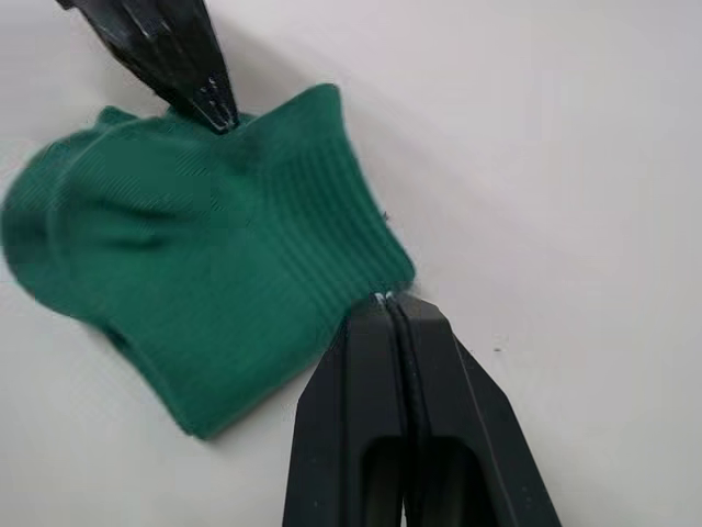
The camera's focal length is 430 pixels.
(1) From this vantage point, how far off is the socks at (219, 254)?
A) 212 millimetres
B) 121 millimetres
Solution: B
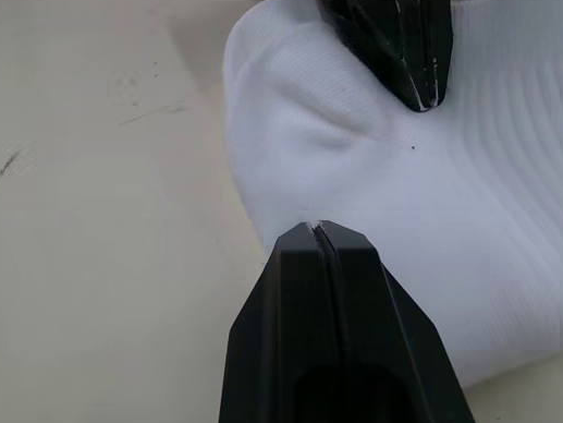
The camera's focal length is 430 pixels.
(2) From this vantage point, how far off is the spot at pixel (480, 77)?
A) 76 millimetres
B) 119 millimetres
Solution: B
